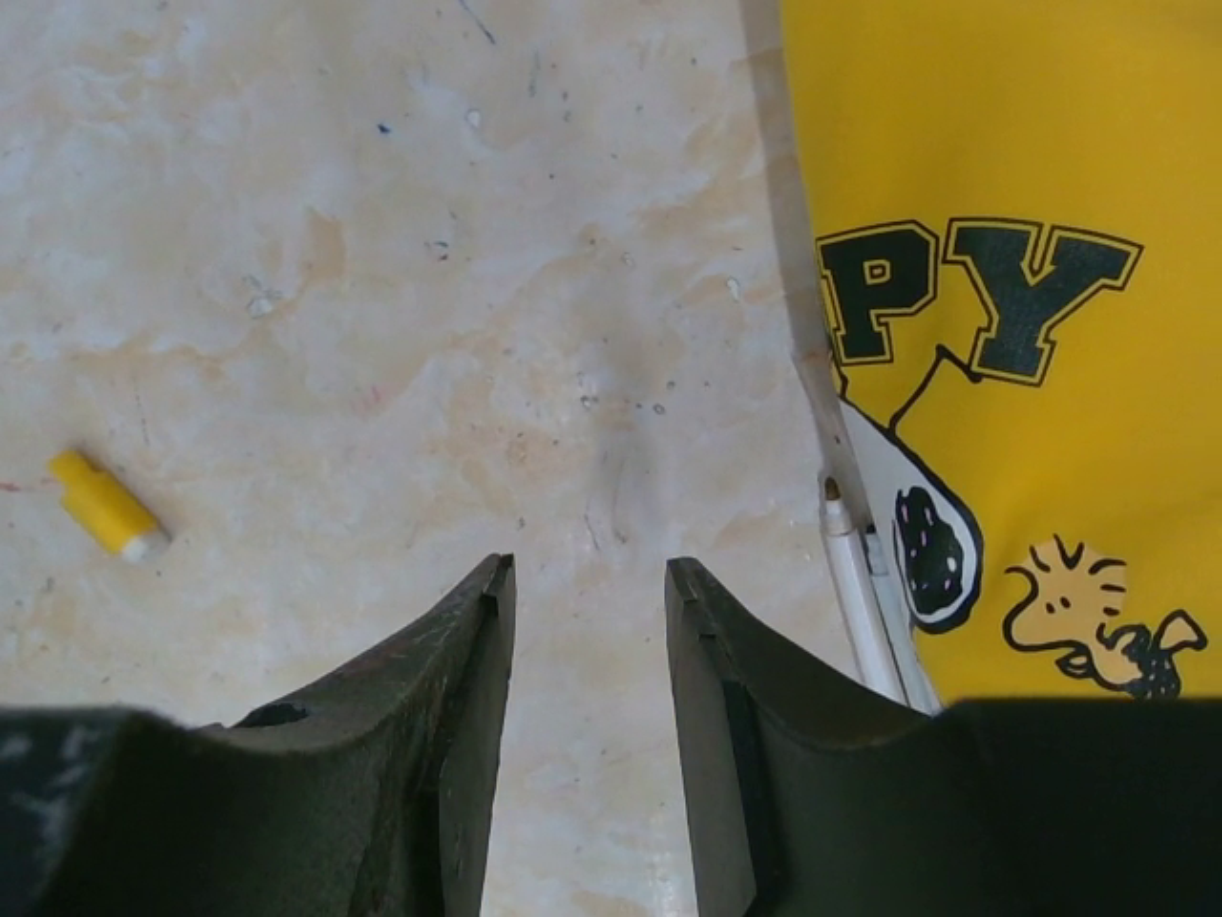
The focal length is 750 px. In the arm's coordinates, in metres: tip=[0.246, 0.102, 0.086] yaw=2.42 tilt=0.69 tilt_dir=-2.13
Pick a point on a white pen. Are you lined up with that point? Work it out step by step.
White pen: pixel (846, 558)
Spot straight below the gripper: (627, 485)
Offset right in the picture ≈ 0.063 m
Offset up in the picture ≈ -0.018 m
Picture right, in the arm's axes = (cos(yaw), sin(yaw)) = (cos(2.42), sin(2.42)) = (-0.751, 0.661)
Picture up, in the arm's axes = (-sin(yaw), cos(yaw)) = (-0.661, -0.751)
Move = offset right × picture right + offset up × picture up = 0.063 × (-0.751, 0.661) + (-0.018) × (-0.661, -0.751) = (-0.035, 0.055) m
Goal = tip + move = (0.246, 0.102) + (-0.035, 0.055) = (0.211, 0.157) m
Length of the move = √((-0.035)² + 0.055²) = 0.065 m
Lined up (within 0.02 m)? 0.065 ≥ 0.02, so no
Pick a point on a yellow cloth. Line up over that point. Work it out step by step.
Yellow cloth: pixel (1012, 157)
Spot straight below the gripper: (627, 485)
Offset right in the picture ≈ 0.080 m
Offset up in the picture ≈ 0.081 m
Picture right, in the arm's axes = (cos(yaw), sin(yaw)) = (cos(2.42), sin(2.42)) = (-0.751, 0.661)
Picture up, in the arm's axes = (-sin(yaw), cos(yaw)) = (-0.661, -0.751)
Move = offset right × picture right + offset up × picture up = 0.080 × (-0.751, 0.661) + 0.081 × (-0.661, -0.751) = (-0.114, -0.008) m
Goal = tip + move = (0.246, 0.102) + (-0.114, -0.008) = (0.132, 0.094) m
Length of the move = √((-0.114)² + (-0.008)²) = 0.114 m
Lined up before moving (within 0.02 m)? 0.114 ≥ 0.02, so no
